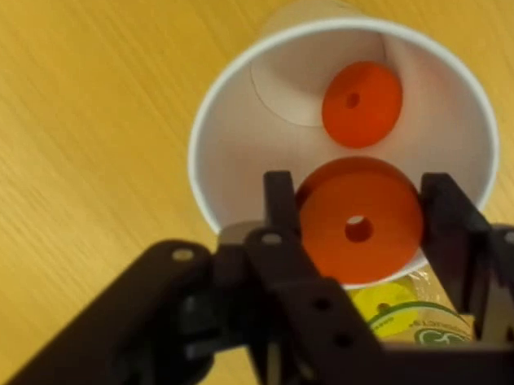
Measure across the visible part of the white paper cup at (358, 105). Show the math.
True size ≈ 7.9 cm
Edges: (194, 122), (484, 93)
Size in the image = √((484 − 194)² + (122 − 93)²) = 291 px
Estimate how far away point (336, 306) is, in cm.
9.6
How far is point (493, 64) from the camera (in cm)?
27.1
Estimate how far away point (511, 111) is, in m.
0.280
